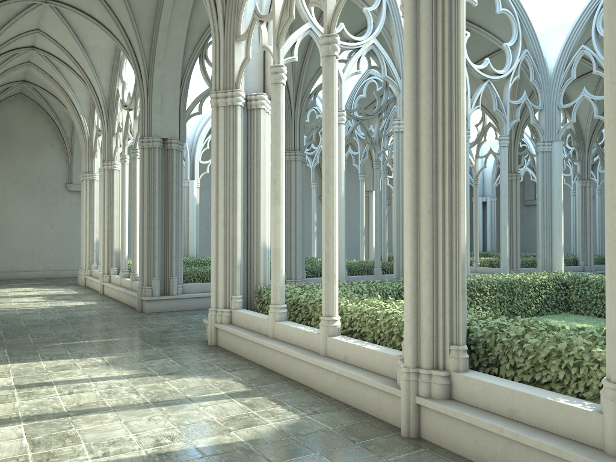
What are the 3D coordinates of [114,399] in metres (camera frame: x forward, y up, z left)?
(5.66, -1.78, 2.05)

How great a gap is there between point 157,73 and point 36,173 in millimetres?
13138

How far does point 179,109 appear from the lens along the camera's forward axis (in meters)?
12.9

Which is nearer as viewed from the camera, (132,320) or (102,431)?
(102,431)

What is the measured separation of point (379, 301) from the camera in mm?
7023

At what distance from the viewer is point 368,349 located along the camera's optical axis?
17.9 feet

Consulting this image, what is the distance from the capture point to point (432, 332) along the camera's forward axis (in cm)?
457

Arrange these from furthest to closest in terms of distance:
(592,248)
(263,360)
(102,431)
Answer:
(592,248) → (263,360) → (102,431)

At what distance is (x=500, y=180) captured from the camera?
12.3 meters

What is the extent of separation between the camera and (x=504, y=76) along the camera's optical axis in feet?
39.8

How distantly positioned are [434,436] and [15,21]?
14.7 m

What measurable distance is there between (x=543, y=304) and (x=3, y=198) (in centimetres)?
2077

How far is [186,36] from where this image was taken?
493 inches

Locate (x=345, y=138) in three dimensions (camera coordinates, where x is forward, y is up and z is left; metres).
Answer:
(15.69, 2.72, -1.11)

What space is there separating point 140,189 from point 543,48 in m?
11.0

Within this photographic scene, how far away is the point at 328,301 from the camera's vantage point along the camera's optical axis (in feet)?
20.2

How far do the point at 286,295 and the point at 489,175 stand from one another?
1021 inches

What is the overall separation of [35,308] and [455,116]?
11938 millimetres

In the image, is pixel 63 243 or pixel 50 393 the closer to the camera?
pixel 50 393

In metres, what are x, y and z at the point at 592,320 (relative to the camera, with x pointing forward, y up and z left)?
(10.57, -1.78, -5.65)

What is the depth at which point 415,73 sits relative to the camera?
464 cm

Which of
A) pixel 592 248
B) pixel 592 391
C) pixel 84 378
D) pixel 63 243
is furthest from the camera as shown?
pixel 63 243

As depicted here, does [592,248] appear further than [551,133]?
Yes
